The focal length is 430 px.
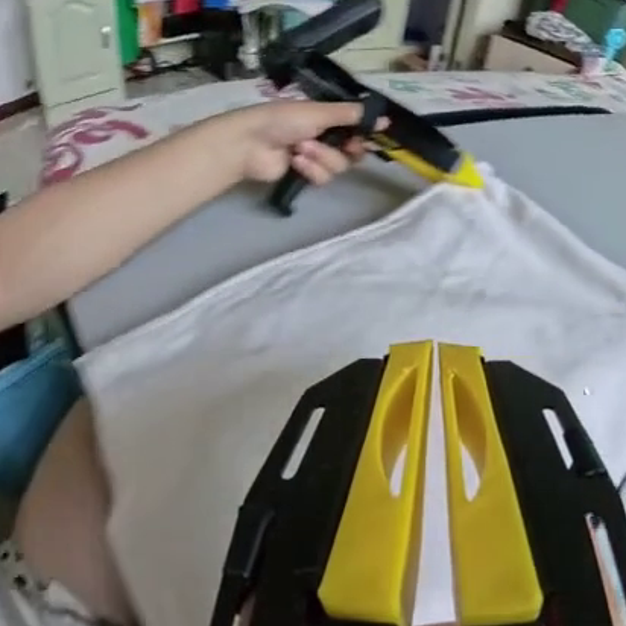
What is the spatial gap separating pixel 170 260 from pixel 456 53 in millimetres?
3159

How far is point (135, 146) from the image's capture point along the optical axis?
0.757 meters

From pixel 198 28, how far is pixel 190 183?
3300mm

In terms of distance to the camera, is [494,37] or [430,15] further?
[430,15]

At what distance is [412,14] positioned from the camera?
3.293 m

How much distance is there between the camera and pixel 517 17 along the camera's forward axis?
2421 millimetres

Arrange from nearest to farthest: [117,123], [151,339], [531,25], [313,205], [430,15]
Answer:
[151,339], [313,205], [117,123], [531,25], [430,15]

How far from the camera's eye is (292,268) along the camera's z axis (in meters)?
0.446

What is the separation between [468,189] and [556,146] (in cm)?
51.5

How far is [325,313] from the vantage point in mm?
405

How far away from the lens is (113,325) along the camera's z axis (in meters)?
0.418

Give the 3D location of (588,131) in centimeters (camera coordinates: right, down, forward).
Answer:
(71.8, -52.6, 96.0)

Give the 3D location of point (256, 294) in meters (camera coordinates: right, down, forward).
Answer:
(-0.057, -0.019, 0.432)

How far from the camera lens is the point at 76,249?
43.2 centimetres

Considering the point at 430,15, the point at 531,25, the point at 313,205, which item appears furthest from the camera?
the point at 430,15

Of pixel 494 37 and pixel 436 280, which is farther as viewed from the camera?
pixel 494 37

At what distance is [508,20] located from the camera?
2265 millimetres

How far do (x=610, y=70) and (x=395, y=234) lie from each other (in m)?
2.368

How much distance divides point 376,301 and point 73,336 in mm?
313

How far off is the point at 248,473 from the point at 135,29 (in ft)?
11.074

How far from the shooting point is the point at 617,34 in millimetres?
1782

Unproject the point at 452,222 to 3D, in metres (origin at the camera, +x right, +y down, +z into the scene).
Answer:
(0.157, -0.107, 0.476)

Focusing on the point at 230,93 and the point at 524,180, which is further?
the point at 230,93
